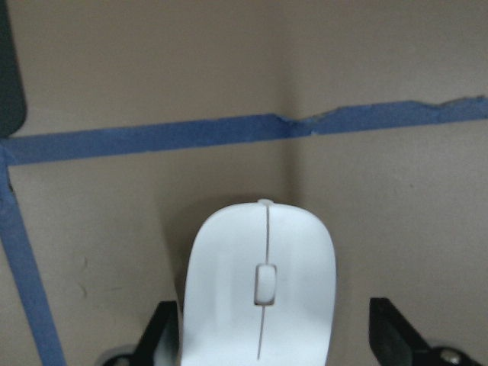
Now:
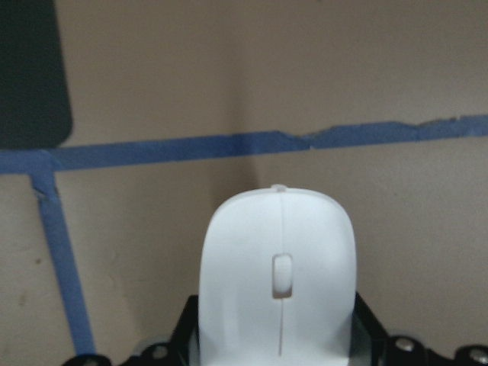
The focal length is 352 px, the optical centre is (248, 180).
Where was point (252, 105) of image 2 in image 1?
[241, 83]
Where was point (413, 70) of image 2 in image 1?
[435, 38]
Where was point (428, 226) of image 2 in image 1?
[448, 222]
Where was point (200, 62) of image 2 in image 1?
[176, 31]
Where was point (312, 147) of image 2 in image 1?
[314, 132]
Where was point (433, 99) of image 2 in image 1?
[458, 73]
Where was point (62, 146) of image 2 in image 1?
[15, 136]
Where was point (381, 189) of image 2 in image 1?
[395, 180]
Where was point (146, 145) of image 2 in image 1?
[115, 133]
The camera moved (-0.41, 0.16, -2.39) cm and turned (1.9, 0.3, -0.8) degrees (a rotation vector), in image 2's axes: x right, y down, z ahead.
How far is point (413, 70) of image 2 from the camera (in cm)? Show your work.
In image 1: (435, 38)
Lens distortion: small
Corrected for the turn = (435, 38) rotated by (-1.9, -0.3, 0.8) degrees = (432, 54)
Shift in x = 432 - 413 = 19 px
Pixels from centre = 432 - 248 = 184 px
Depth = (focal length * move right - pixels from centre * move ahead) / shift = (352 * (-0.41) - 184 * (-2.39)) / 19 = (-144.32 - (-439.76)) / 19 = 295.44 / 19 = 15.5 cm
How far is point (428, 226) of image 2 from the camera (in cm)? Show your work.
In image 1: (448, 222)
Lens distortion: small
Corrected for the turn = (448, 222) rotated by (-1.9, -0.3, 0.8) degrees = (446, 237)
Shift in x = 446 - 428 = 18 px
Pixels from centre = 446 - 248 = 198 px
Depth = (focal length * move right - pixels from centre * move ahead) / shift = (352 * (-0.41) - 198 * (-2.39)) / 18 = (-144.32 - (-473.22)) / 18 = 328.9 / 18 = 18.3 cm
